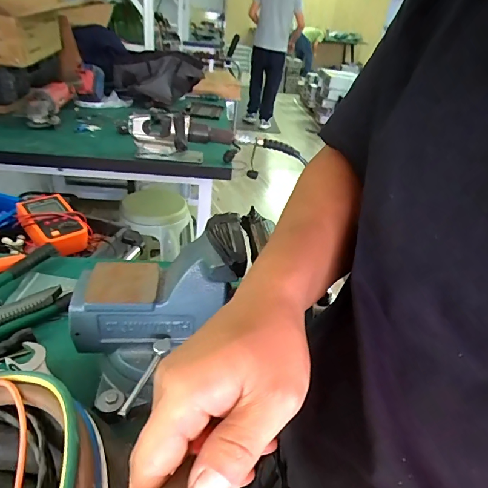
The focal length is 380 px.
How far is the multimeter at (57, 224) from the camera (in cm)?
91.8
